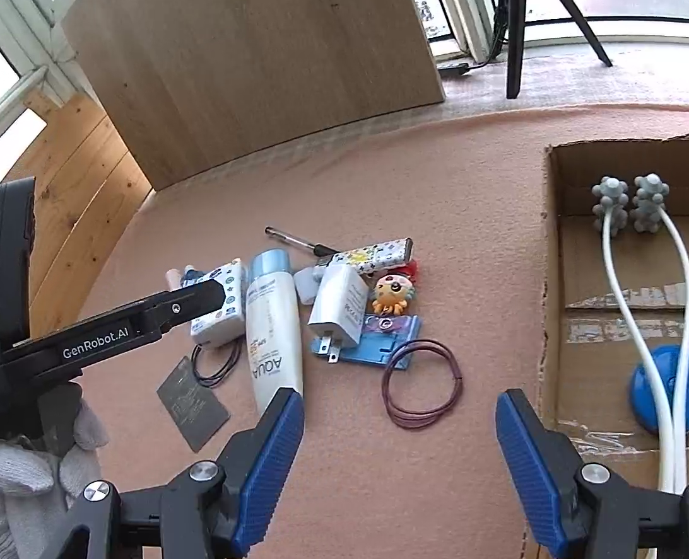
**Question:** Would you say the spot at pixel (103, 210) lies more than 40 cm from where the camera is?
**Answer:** Yes

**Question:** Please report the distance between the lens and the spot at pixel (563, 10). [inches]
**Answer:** Roughly 14.7 in

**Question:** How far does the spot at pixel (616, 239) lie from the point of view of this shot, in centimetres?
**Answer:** Roughly 21.0 cm

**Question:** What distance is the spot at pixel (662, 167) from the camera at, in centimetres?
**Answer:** Roughly 17.9 cm

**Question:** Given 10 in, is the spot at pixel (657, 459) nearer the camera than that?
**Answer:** Yes

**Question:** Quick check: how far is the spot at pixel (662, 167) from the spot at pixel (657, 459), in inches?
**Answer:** Roughly 7.0 in

